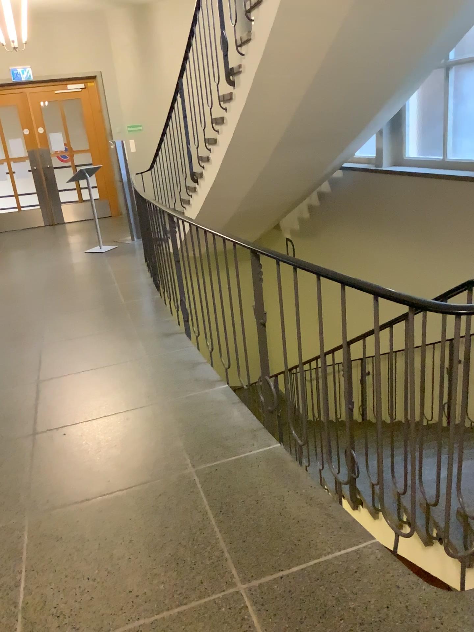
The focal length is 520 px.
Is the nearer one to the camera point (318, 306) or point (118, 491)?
point (318, 306)

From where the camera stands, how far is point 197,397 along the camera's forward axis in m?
2.92

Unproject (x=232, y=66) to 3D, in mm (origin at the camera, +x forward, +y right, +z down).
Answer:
(4012, -29, -1855)

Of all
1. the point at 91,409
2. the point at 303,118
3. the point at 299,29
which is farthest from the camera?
the point at 303,118

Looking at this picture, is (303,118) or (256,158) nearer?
(303,118)

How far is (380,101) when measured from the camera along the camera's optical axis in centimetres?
414

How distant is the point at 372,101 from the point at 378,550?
135 inches

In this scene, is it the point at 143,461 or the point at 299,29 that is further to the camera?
the point at 299,29

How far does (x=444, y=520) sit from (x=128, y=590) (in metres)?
1.17

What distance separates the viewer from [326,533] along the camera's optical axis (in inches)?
73.2

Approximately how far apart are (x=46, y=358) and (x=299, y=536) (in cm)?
243

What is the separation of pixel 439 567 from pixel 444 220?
3314 millimetres

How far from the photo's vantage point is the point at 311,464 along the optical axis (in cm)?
356

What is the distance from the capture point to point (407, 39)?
11.2ft

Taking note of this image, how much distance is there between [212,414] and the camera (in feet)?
8.94

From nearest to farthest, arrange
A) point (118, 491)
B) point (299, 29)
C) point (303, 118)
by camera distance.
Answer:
1. point (118, 491)
2. point (299, 29)
3. point (303, 118)

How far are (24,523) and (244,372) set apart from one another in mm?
1220

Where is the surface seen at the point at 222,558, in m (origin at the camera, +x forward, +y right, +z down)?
(1.81, -0.05, 0.86)

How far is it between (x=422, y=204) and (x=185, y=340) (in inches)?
103

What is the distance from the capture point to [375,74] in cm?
374

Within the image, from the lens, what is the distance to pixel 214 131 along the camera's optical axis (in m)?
4.61

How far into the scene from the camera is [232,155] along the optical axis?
186 inches

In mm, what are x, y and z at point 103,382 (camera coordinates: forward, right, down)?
(3217, -811, 452)
